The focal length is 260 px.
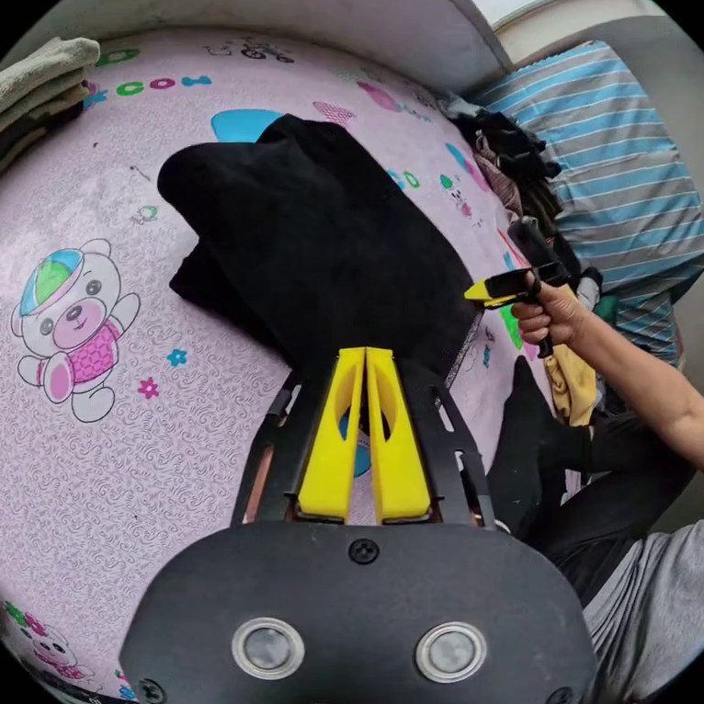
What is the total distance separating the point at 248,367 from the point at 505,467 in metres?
0.421

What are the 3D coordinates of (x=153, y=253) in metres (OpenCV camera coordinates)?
(-0.191, -0.095, 0.195)

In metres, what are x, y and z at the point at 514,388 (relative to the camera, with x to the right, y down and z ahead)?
(0.368, 0.081, 0.516)

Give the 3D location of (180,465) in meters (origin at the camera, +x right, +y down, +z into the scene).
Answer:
(-0.145, 0.095, 0.178)

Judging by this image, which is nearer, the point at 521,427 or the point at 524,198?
the point at 521,427

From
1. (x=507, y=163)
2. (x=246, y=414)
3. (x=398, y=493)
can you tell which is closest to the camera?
(x=398, y=493)

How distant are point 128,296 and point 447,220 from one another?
23.47 inches

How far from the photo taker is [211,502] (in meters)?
0.183

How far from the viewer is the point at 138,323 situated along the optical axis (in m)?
0.180

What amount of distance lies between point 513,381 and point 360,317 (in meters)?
0.456

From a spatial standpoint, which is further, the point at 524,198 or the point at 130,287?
the point at 524,198

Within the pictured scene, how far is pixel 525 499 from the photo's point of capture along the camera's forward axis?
32.7 centimetres

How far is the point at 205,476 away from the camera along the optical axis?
187 mm

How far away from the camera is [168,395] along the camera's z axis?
0.186 m

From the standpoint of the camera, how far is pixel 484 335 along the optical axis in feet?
1.627

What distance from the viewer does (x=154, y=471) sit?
0.165 metres

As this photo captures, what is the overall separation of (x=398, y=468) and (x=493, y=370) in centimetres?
50.0

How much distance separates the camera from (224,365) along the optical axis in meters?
0.219

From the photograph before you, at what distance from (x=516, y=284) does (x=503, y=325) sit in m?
0.306

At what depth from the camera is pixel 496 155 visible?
0.783 meters

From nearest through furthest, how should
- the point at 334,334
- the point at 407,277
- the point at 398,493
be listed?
the point at 398,493 → the point at 334,334 → the point at 407,277

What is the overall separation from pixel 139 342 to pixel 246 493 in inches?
7.79

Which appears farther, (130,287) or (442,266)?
(442,266)
